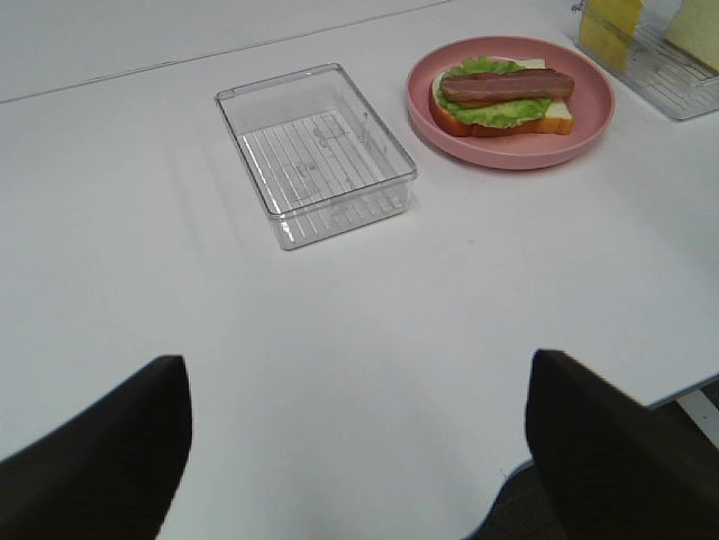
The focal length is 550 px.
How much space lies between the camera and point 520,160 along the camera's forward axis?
0.517 metres

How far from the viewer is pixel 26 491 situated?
0.228 feet

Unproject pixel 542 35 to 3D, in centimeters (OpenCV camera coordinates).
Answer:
(23.2, -26.3, 70.1)

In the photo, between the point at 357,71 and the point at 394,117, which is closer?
the point at 394,117

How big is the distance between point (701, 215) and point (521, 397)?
255 millimetres

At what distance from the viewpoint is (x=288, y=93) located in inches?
22.67

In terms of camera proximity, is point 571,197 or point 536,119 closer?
point 571,197

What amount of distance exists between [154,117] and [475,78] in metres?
0.345

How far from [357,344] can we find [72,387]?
20.4 cm

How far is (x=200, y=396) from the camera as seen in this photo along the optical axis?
15.27 inches

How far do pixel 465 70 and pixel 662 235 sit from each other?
0.856ft

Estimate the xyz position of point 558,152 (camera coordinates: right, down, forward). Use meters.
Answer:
(0.186, -0.086, 0.514)

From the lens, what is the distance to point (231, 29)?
0.728 metres

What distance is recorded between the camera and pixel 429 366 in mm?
399

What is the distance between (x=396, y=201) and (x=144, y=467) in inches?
16.03

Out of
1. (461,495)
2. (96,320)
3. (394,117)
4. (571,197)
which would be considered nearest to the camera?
(461,495)

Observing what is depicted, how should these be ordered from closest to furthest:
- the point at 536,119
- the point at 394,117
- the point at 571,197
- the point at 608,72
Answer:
the point at 571,197
the point at 536,119
the point at 394,117
the point at 608,72

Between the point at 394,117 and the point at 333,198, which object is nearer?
the point at 333,198

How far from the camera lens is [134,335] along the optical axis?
16.62 inches

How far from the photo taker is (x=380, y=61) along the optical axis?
0.670m

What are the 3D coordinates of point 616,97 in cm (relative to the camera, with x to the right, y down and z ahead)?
(25.6, -14.7, 55.4)

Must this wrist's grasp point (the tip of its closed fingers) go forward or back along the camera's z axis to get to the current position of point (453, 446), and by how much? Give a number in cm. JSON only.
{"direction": "forward", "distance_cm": 24.0}

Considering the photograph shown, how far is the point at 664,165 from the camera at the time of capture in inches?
21.07

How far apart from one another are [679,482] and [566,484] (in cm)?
3.5

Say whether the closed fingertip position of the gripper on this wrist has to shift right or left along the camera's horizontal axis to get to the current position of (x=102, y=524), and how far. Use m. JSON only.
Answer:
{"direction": "left", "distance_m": 0.037}

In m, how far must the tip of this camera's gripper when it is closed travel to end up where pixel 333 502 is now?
0.252

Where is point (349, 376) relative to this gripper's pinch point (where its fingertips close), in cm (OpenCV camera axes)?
(-0.5, 6.1, 27.4)
